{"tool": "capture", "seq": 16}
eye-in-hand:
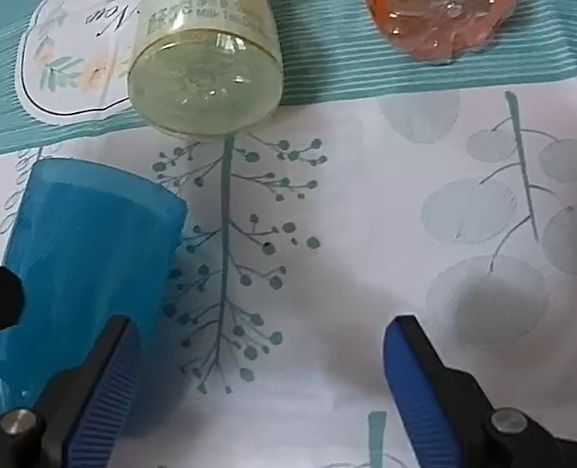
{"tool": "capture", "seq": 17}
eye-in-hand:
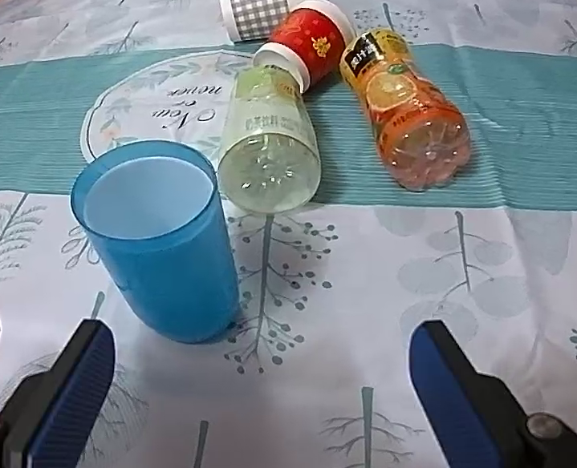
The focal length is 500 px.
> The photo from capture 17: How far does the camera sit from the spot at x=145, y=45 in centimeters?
51.9
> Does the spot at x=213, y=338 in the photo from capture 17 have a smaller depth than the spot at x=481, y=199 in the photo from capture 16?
Nope
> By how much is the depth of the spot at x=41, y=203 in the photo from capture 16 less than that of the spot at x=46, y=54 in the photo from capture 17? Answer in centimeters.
37.6
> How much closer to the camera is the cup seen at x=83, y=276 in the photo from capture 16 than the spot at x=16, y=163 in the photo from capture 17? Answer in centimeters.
23.6
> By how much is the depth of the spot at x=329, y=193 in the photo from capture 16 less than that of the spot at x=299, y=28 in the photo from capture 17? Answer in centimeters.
18.9
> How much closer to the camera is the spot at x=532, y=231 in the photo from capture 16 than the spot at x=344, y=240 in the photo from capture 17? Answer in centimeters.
14.6
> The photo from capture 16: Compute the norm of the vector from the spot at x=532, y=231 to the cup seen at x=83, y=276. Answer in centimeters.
16.3
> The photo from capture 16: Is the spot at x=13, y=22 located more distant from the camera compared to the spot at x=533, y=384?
Yep
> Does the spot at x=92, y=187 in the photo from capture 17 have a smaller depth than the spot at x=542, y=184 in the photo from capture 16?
Nope
